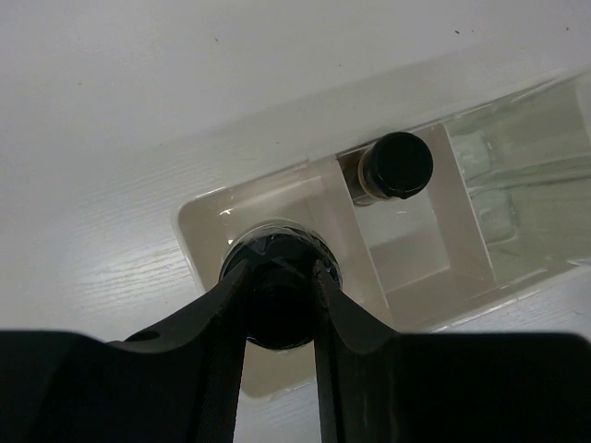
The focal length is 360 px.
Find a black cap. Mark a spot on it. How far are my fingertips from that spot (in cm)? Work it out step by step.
Where the fingertips would meet: at (280, 265), depth ~ 14.9 cm
Black cap: at (399, 161), depth ~ 22.1 cm
Forward = object depth - fingertip depth = 22.1 - 14.9 = 7.2 cm
Right of the fingertips ~ 7.0 cm
Down from the fingertips ~ -5.5 cm
Straight-line distance = sqrt(forward**2 + right**2 + down**2) = sqrt(7.2**2 + 7.0**2 + (-5.5)**2) = 11.4 cm
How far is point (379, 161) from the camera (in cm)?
22.1
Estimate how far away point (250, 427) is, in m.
0.330
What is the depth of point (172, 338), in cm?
7.2
